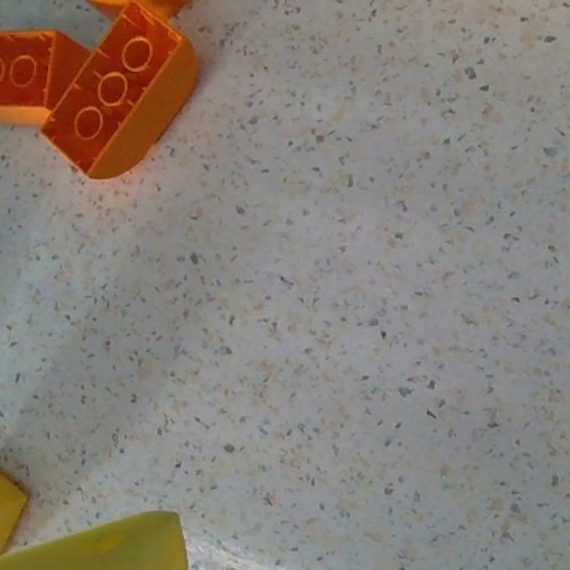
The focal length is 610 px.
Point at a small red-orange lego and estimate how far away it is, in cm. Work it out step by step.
Location: (16, 73)
Edge pixels: (14, 123), (27, 32)
Size in the image = √((27 - 14)² + (123 - 32)²) = 92 px
Actual size ≈ 3.6 cm
Depth = focal length · actual size / size in the image = 610 · 3.6 / 92 = 23.9 cm
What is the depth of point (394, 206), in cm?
21.7
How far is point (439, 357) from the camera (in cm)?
20.9
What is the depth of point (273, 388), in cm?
22.6
